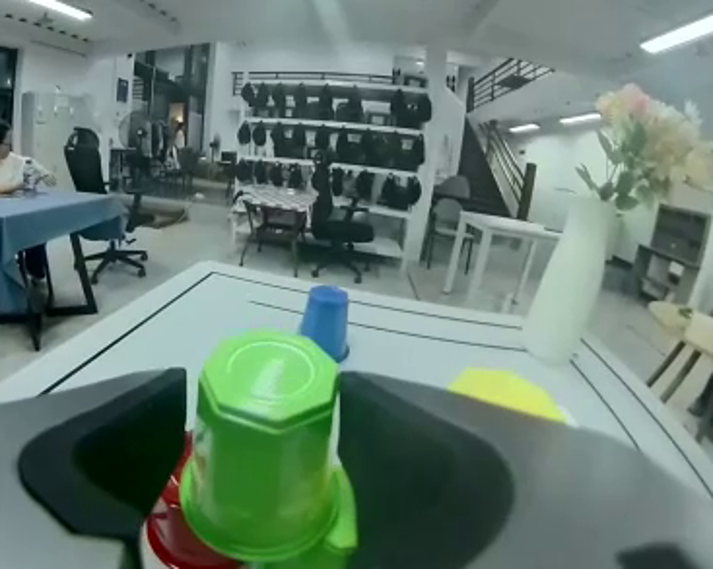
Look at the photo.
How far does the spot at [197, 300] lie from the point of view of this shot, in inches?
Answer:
around 16.0 inches
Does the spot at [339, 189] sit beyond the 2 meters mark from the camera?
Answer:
yes
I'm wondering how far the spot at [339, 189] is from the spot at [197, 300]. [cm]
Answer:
around 276.6 centimeters
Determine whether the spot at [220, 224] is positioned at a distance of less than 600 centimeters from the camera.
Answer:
yes
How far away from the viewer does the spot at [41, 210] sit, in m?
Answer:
around 0.727 meters
